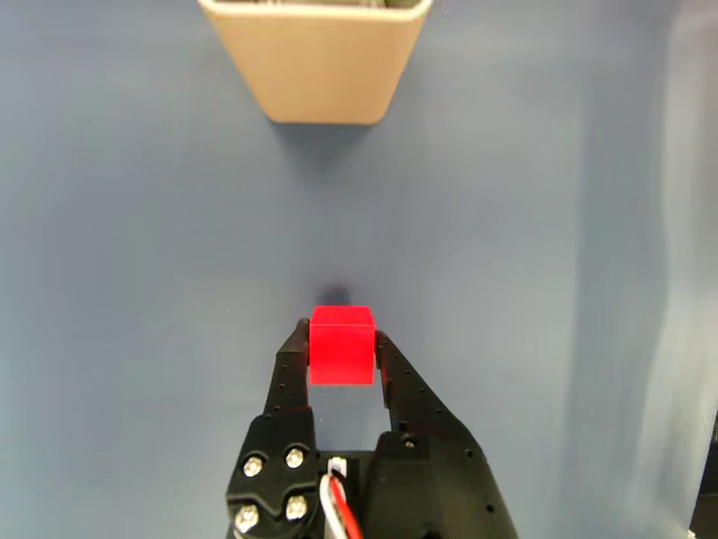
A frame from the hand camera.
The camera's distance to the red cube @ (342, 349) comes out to 136 millimetres.
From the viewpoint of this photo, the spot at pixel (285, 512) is 67 millimetres away.
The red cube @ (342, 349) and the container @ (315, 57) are 126 millimetres apart.
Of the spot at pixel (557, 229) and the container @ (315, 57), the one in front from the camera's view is the container @ (315, 57).
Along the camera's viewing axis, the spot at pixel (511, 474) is 195 millimetres out.
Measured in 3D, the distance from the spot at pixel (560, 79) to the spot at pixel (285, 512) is 264 millimetres.
